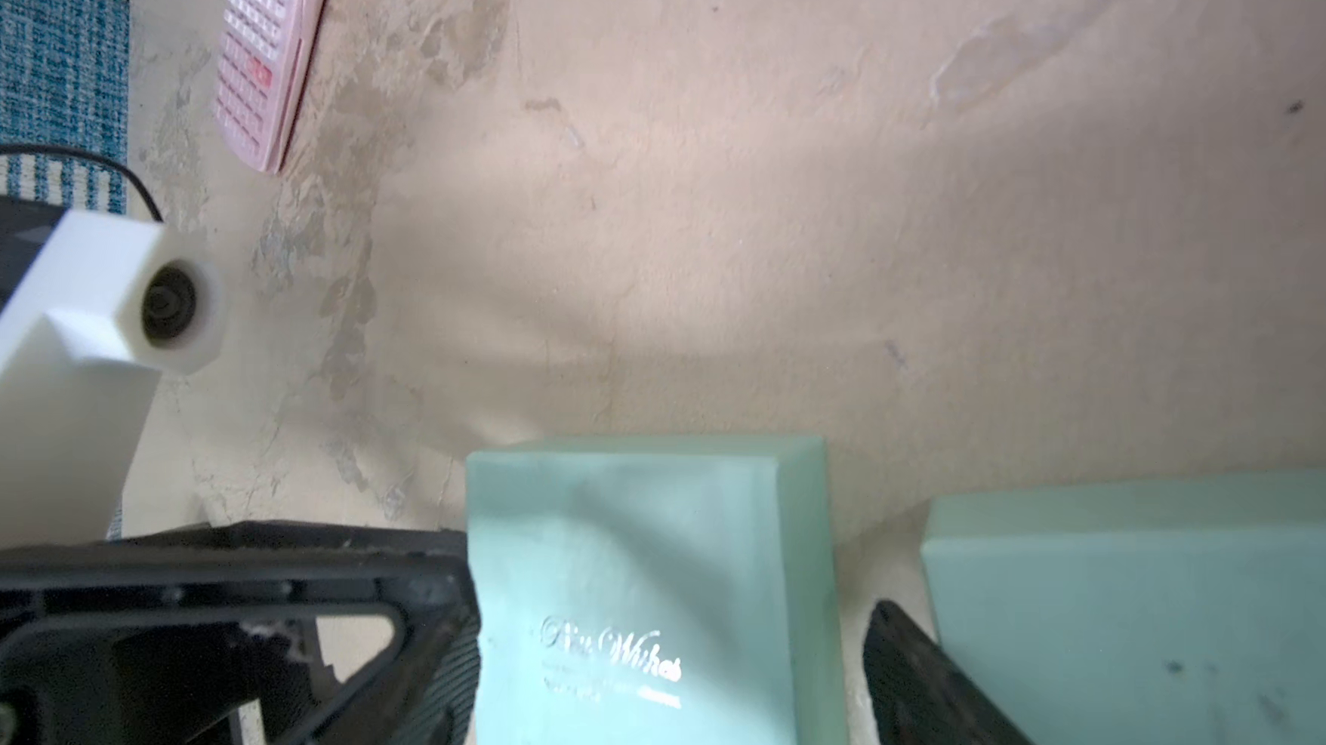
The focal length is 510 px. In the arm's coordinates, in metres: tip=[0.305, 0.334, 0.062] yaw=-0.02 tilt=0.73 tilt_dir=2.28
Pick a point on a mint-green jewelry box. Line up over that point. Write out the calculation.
Mint-green jewelry box: pixel (641, 532)
Where the gripper would land: (696, 623)
Offset right in the picture ≈ -0.013 m
Offset up in the picture ≈ 0.016 m
Picture right, in the arm's axes = (cos(yaw), sin(yaw)) = (cos(-0.02), sin(-0.02)) = (1.000, -0.020)
Picture up, in the arm's axes = (-sin(yaw), cos(yaw)) = (0.020, 1.000)
Move = offset right · picture right + offset up · picture up = -0.013 · (1.000, -0.020) + 0.016 · (0.020, 1.000) = (-0.013, 0.016) m
Goal = tip + move = (0.305, 0.334) + (-0.013, 0.016) = (0.292, 0.350) m
Distance to move = √((-0.013)² + 0.016²) = 0.021 m
Lined up to begin with (within 0.02 m)? 0.021 ≥ 0.02, so no
